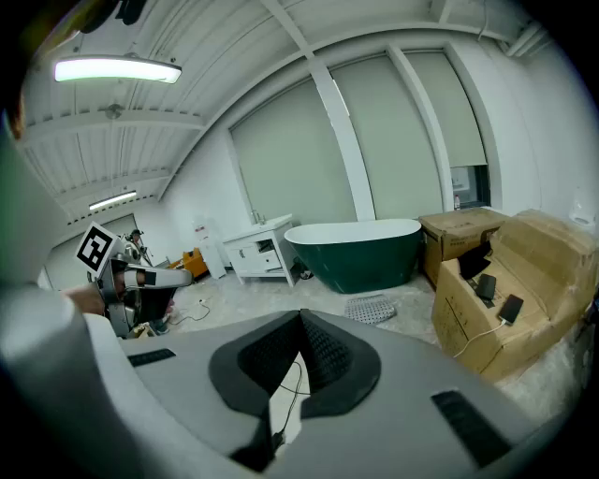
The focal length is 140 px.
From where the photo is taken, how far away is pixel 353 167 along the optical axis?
1352mm

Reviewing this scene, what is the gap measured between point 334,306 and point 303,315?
1.206 meters

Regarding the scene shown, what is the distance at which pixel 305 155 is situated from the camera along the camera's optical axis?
5.148ft

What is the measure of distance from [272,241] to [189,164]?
99.07 inches

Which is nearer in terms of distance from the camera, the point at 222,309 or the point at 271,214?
the point at 222,309

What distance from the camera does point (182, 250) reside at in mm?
3329

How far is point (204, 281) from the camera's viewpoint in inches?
102.39

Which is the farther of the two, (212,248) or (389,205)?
(212,248)

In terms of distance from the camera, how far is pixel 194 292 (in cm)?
220.1

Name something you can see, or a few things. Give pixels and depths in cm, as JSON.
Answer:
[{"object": "bath mat", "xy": [372, 308], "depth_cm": 92.7}]

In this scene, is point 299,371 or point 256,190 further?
point 256,190

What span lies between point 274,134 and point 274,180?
61.7 centimetres

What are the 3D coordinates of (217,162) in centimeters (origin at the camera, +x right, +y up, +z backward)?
(-135.0, 127.9, -192.0)

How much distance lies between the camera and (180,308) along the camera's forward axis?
1742 mm

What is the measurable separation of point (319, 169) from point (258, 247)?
118.2 centimetres

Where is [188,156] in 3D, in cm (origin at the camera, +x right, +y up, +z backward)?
(-221.2, 166.7, -210.2)

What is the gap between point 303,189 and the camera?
1737mm

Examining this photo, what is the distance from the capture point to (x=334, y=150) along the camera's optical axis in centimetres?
143.9
